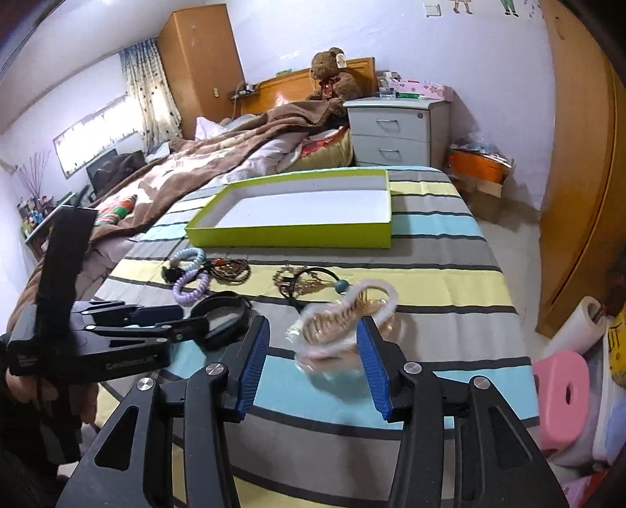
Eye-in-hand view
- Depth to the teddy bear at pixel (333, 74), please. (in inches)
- 38.8 in.
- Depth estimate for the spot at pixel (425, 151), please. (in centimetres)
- 83.0 cm.
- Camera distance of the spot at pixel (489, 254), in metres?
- 0.209 m.
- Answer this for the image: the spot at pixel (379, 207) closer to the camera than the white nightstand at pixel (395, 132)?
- Yes.
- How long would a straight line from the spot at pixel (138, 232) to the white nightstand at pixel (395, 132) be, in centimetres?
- 102.0 cm.
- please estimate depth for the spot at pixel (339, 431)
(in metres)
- 0.127 m.
